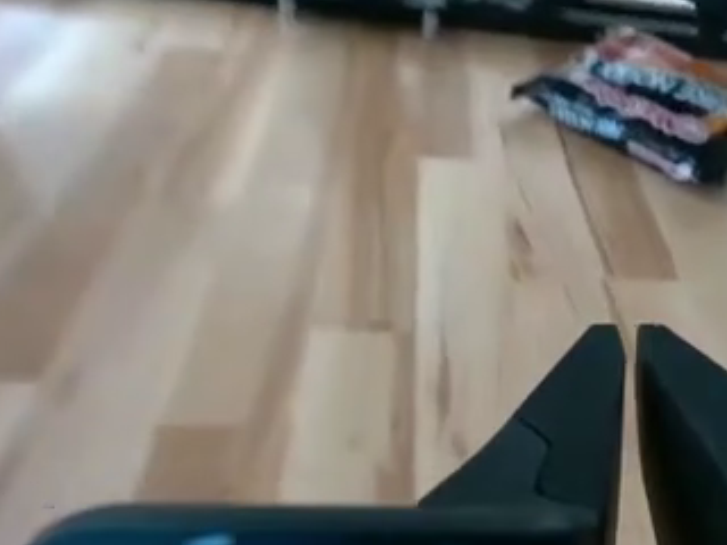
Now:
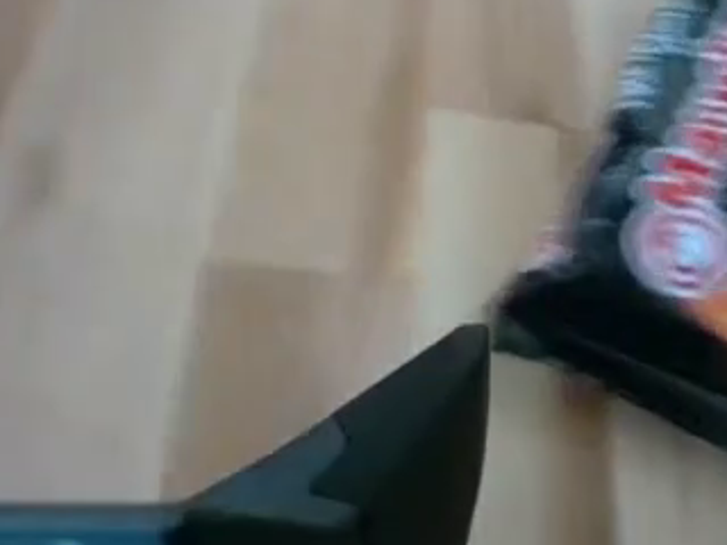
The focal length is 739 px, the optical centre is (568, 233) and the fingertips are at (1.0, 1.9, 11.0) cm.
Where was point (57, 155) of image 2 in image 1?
[80, 377]
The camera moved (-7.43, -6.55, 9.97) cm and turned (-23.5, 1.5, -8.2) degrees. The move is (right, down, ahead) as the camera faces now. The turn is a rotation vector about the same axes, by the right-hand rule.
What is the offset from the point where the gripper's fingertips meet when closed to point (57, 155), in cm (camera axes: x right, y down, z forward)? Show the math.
Match in image 1: (80, 377)
Lens distortion: small
With the camera's turn undone = (80, 377) rotated by (23.5, -1.5, 8.2) degrees = (45, -6)
Disparity in y = -6 - 155 = -161 px
Pixels from centre = -6 - 233 = -239 px
Depth = (focal length · move down - pixels from centre · move ahead) / disparity = (739 · (-6.55) - (-239) · 9.97) / (-161) = (-4840.45 - (-2382.83)) / (-161) = -2457.62 / (-161) = 15.3 cm
Right of the camera = (x - centre x) · depth / focal length = (57 - 568) · 15.3 / 739 = -10.6 cm
Down from the camera = (y - centre y) · depth / focal length = (155 - 233) · 15.3 / 739 = -1.6 cm
From the fingertips = (right, down, depth) - fingertips = (-10.6, -1.6, 15.3) - (1.0, 1.9, 11.0) = (-11.6, -3.5, 4.3) cm
Would closing now pinch that exact spot? no
